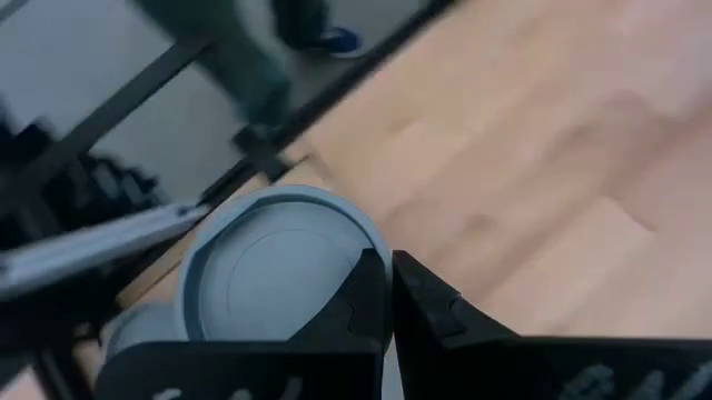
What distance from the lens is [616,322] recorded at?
9.58 inches

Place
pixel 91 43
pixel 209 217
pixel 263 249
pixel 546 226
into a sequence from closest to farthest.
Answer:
pixel 263 249
pixel 546 226
pixel 209 217
pixel 91 43

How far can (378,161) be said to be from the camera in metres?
0.290

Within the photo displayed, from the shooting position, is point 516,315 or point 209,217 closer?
point 516,315

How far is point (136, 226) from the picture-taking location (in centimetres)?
27.4

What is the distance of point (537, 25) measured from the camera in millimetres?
296

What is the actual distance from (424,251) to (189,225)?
194 mm

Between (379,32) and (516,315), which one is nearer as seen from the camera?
(516,315)

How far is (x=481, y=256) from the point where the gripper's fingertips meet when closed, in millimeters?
177

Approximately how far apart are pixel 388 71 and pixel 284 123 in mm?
99

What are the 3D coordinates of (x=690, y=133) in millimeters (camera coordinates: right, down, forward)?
(246, -50, 261)

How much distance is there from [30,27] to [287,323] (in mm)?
1652

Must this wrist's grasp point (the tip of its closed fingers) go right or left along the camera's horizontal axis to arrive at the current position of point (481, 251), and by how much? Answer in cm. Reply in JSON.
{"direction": "right", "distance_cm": 8.3}

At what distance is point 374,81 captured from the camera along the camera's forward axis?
1.002ft

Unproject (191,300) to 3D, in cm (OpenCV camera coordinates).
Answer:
(-4.7, 2.8, 10.4)

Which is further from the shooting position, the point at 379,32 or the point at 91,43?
the point at 91,43

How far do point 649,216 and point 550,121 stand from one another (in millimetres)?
96

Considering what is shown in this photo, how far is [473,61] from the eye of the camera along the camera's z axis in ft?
0.974

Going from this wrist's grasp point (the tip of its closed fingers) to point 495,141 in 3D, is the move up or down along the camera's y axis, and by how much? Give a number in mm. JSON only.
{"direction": "up", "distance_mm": 66}

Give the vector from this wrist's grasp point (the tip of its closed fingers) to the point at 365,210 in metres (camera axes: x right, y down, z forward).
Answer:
(-0.001, -0.012, 0.173)

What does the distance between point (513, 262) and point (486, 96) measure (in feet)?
0.435

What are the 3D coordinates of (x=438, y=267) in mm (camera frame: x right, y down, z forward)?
(63, 48, 266)

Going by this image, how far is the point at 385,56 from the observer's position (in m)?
0.309

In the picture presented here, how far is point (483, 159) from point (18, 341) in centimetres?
33.8

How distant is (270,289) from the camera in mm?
107

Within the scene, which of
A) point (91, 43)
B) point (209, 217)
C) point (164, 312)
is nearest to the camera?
point (164, 312)

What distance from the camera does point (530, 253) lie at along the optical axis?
0.260 metres
